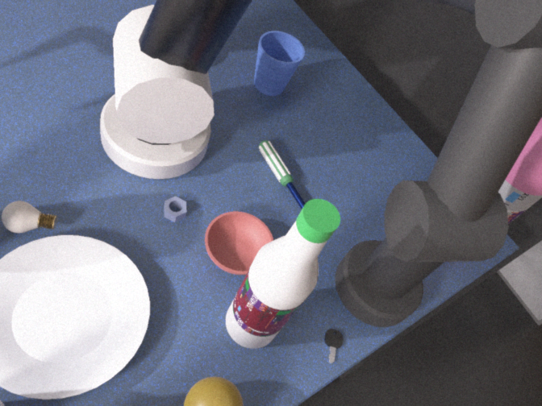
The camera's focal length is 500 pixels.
measured depth of the bulb at (26,217) (centimetres):
52.9
depth at the bowl at (235,241) (centimetres):
61.2
the plate at (57,316) observed depth (centimetres):
50.7
